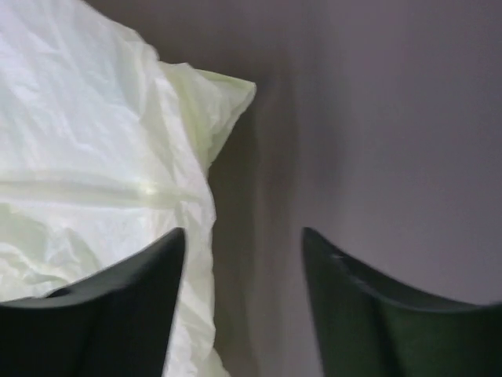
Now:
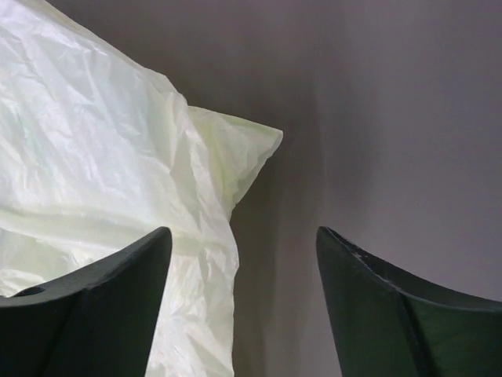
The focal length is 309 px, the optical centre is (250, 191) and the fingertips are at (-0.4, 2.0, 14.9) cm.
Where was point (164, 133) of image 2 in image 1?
[132, 80]
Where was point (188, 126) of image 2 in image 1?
[158, 74]
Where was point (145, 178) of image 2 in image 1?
[116, 129]
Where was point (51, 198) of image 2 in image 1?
[22, 163]
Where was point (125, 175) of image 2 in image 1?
[96, 128]
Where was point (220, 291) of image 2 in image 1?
[198, 244]
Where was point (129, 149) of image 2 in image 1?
[97, 99]
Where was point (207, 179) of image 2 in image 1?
[179, 129]
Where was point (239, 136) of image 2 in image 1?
[211, 88]
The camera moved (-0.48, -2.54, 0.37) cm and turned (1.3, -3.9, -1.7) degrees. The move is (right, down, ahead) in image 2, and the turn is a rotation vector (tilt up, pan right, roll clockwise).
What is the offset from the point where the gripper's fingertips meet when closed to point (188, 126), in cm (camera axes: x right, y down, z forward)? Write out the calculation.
In image 1: (158, 74)
Lens distortion: small
With the camera's turn undone = (158, 74) rotated by (-1.3, 3.9, 1.7) degrees = (184, 82)
Parallax in y = 82 - 126 = -44 px
Pixels from centre = 82 - 191 = -109 px
Depth = (focal length × move down - pixels from centre × move ahead) / parallax = (309 × (-2.54) - (-109) × 0.37) / (-44) = (-784.86 - (-40.33)) / (-44) = -744.53 / (-44) = 16.9 cm
Right of the camera = (x - centre x) × depth / focal length = (188 - 250) × 16.9 / 309 = -3.4 cm
Down from the camera = (y - centre y) × depth / focal length = (126 - 191) × 16.9 / 309 = -3.6 cm
Offset = (right, down, depth) - fingertips = (-3.4, -3.6, 16.9) - (-0.4, 2.0, 14.9) = (-3.0, -5.6, 2.0) cm
Between the fingers? no
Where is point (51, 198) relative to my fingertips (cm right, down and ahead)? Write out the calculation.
In image 1: (22, 163)
Lens distortion: small
With the camera's turn undone = (22, 163) rotated by (-1.3, 3.9, 1.7) degrees = (54, 165)
Parallax in y = 165 - 198 = -33 px
Pixels from centre = 165 - 191 = -26 px
Depth = (focal length × move down - pixels from centre × move ahead) / parallax = (309 × (-2.54) - (-26) × 0.37) / (-33) = (-784.86 - (-9.62)) / (-33) = -775.24 / (-33) = 23.5 cm
Right of the camera ≈ -15.4 cm
Down from the camera ≈ 0.6 cm
Offset = (right, down, depth) - fingertips = (-15.4, 0.6, 23.5) - (-0.4, 2.0, 14.9) = (-15.0, -1.4, 8.6) cm
Between the fingers? no
